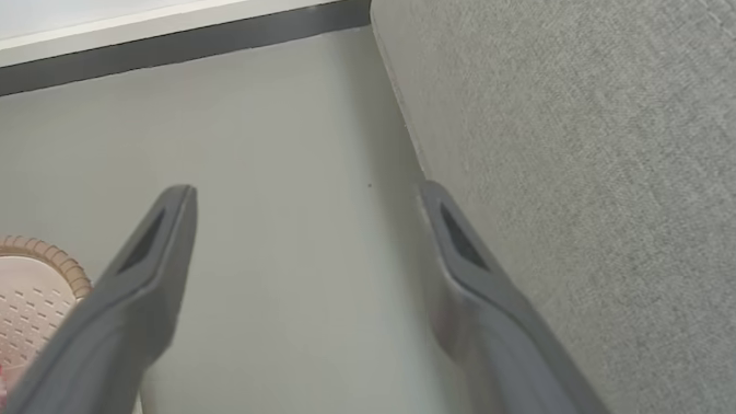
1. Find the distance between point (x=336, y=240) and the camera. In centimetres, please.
47 cm.
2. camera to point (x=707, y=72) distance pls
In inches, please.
6 in.
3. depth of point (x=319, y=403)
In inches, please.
16 in.
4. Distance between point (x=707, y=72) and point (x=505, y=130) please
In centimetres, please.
9 cm.
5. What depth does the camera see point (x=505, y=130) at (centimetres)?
24 cm.
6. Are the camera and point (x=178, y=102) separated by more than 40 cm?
Yes.
